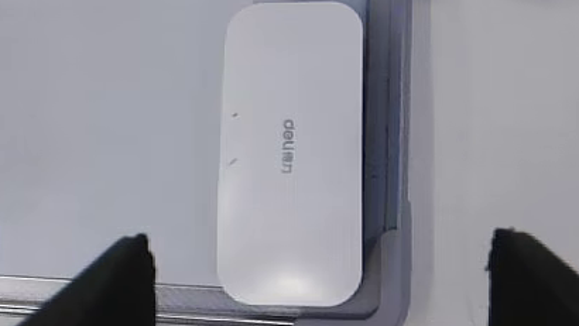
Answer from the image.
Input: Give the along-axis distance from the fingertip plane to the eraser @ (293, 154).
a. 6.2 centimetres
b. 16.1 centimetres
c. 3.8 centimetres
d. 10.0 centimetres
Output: b
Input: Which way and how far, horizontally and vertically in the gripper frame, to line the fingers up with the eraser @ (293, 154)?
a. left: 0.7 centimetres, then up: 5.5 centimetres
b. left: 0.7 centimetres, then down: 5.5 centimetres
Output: b
